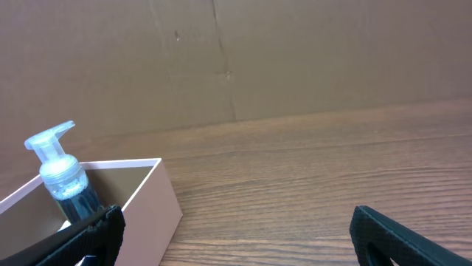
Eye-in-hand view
Determine the axial distance between the fingertips and the box at pixel column 38, row 222.
approx. 0.176 metres
I need to center on the box at pixel column 38, row 222. Shift left or right?
left
